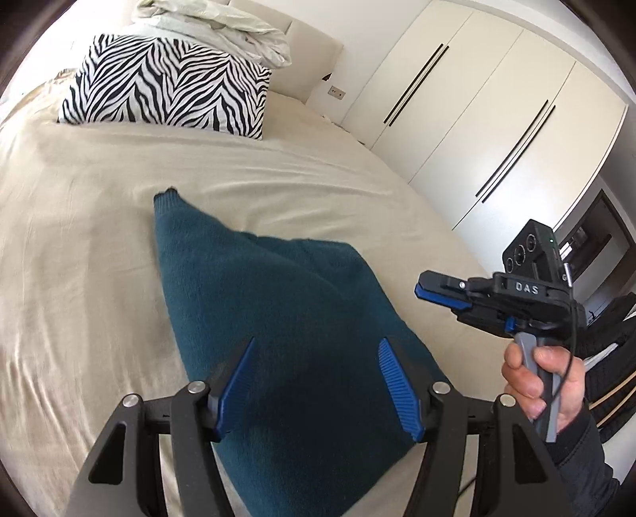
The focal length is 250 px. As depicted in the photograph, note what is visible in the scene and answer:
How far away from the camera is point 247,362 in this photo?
0.095 m

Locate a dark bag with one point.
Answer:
[612, 338]

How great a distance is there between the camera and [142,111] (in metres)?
0.380

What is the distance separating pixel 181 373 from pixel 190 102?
61.3cm

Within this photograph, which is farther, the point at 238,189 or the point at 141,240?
the point at 238,189

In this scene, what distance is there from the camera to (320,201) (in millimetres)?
456

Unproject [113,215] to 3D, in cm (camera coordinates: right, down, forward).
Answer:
(-23.5, -6.4, 20.2)

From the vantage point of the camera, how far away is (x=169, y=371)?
0.152 meters

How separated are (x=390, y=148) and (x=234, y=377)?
2011 mm

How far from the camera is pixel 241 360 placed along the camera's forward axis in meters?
0.092

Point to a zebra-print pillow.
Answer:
(167,83)

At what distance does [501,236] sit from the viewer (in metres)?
1.214

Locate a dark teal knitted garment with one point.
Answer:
(278, 318)

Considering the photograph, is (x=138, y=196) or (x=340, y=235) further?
(x=340, y=235)

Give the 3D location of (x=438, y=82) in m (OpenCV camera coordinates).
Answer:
(0.919, -1.425, 1.254)

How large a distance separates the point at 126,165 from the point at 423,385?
439 millimetres

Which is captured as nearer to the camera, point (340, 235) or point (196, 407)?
point (196, 407)

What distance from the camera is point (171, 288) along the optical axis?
168mm

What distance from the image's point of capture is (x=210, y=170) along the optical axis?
36.3 cm

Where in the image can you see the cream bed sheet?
(80, 238)

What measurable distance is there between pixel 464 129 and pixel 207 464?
188.2cm
